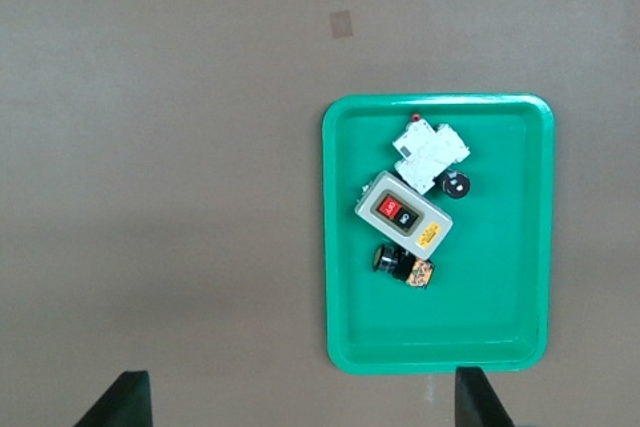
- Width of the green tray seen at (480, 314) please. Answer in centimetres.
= 26.2
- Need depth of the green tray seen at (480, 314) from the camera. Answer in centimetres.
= 63.6
